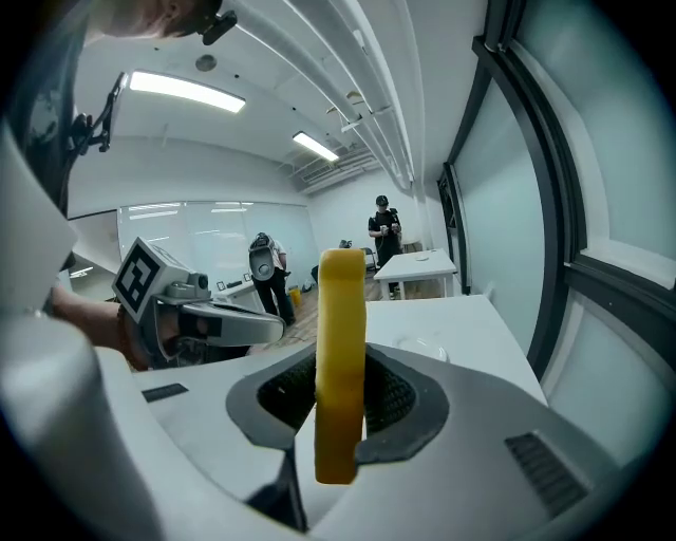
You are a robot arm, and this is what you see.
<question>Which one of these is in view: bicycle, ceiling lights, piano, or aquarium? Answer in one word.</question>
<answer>Lights</answer>
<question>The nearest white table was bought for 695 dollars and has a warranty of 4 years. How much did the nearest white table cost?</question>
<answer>The nearest white table cost 695 dollars.</answer>
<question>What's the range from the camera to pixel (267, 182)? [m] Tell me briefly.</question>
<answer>Estimated at 3.47 m.</answer>
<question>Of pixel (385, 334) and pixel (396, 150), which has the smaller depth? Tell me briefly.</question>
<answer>The nearer one is pixel (385, 334).</answer>
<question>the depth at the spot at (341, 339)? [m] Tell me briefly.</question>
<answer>It's 0.08 m away.</answer>
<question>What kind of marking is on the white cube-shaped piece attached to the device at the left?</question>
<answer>It has a black and white square marker pattern, like a simple barcode.</answer>
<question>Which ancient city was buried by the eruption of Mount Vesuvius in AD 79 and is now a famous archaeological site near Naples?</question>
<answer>Pompeii was buried by the eruption of Mount Vesuvius in AD 79.</answer>
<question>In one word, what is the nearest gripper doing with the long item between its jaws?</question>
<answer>Holding</answer>
